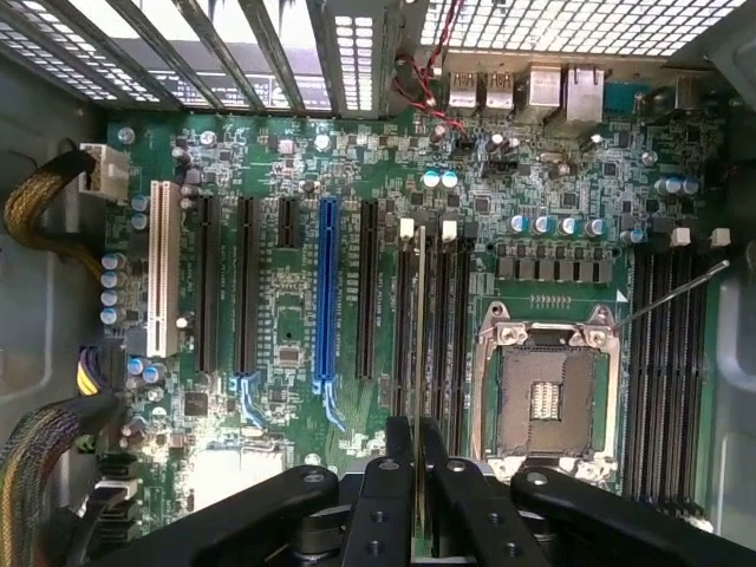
> Give me the width of the CPU socket at column 549, row 391, please.
0.078 metres.
> Along the viewing direction, how far away is the motherboard at column 285, row 343?
0.241 metres.
> Could you work out the distance between the CPU socket at column 549, row 391 and the motherboard at column 285, row 343?
0.140 metres.
